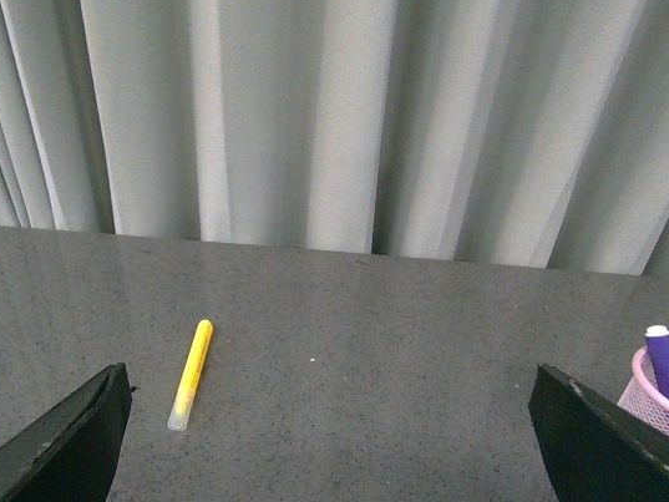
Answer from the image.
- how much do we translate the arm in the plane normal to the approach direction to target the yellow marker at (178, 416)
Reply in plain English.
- Roughly 9.1 centimetres to the left and 22.9 centimetres down.
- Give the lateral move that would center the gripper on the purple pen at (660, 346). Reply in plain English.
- Approximately 25.4 centimetres to the right.
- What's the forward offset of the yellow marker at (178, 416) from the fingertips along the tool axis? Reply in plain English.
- Roughly 21.7 centimetres.
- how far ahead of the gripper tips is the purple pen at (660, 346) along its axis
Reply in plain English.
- 19.3 centimetres.
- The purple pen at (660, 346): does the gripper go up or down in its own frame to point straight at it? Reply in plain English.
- For pointing at the purple pen at (660, 346), the required vertical shift in the tool frame is down.
